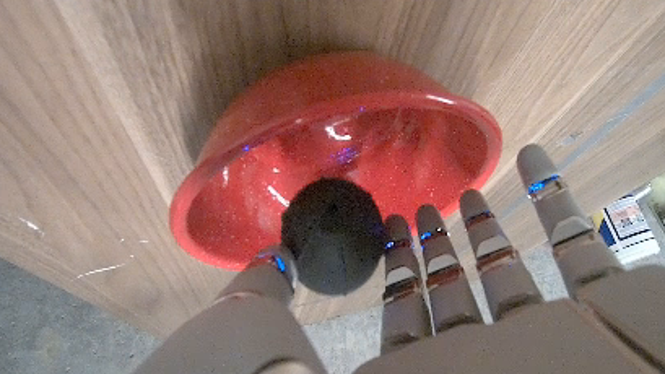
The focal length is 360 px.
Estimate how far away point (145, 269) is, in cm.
31.1
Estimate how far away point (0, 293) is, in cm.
70.7
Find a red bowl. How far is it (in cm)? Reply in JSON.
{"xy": [309, 143], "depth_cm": 20.0}
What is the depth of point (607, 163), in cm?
41.5
